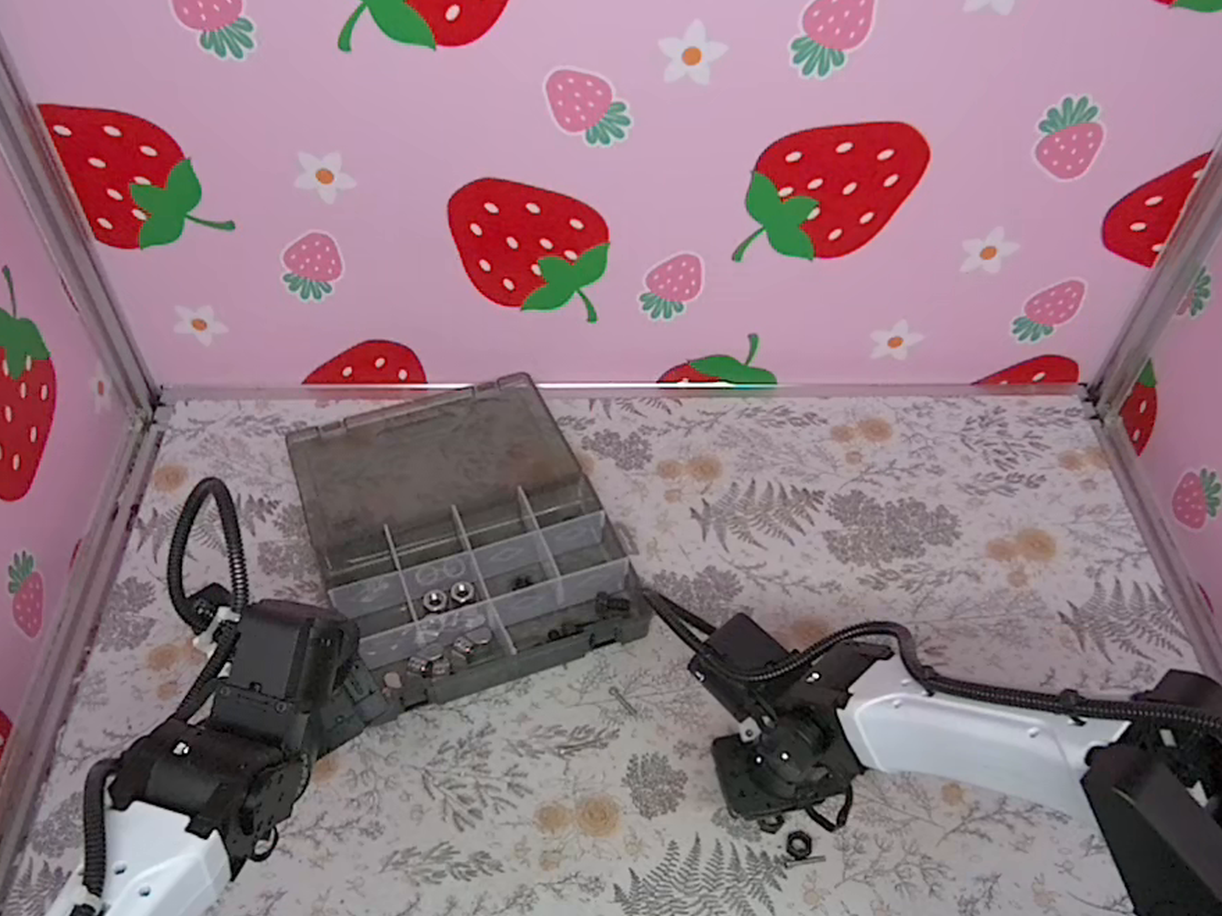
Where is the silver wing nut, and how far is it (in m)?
(431, 666), 0.982 m
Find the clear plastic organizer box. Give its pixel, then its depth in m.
(470, 544), 1.022 m
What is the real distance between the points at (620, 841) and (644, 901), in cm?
5.4
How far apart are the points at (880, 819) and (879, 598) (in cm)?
23.8
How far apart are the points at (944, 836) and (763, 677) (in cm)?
29.5
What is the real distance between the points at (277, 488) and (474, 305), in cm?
30.6
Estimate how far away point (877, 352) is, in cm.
123.3
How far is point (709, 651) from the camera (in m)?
0.747
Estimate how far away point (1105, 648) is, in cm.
101.4
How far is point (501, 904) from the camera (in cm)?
85.8
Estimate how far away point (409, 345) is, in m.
1.215
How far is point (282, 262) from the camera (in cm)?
113.3
